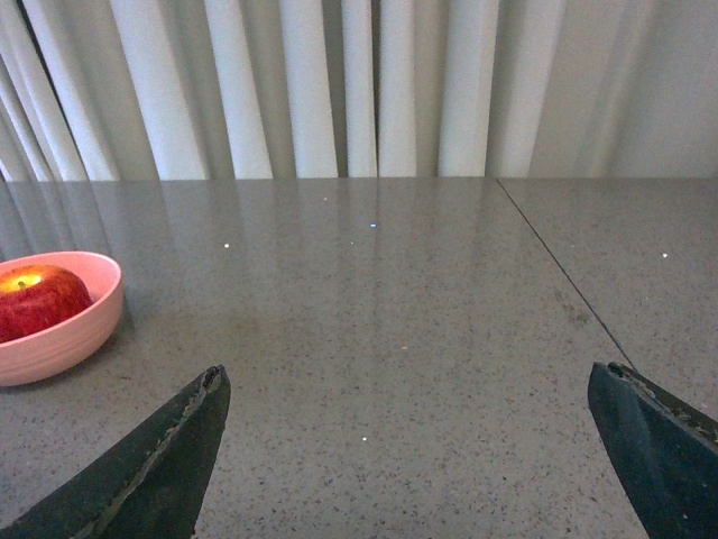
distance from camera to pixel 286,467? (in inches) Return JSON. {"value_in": 9.9}
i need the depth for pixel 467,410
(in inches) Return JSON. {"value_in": 11.3}
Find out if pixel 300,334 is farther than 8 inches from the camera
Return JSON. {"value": true}
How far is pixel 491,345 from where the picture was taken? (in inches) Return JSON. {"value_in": 13.5}
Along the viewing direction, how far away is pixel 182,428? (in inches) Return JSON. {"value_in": 3.1}
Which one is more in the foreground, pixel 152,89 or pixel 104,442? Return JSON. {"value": "pixel 104,442"}
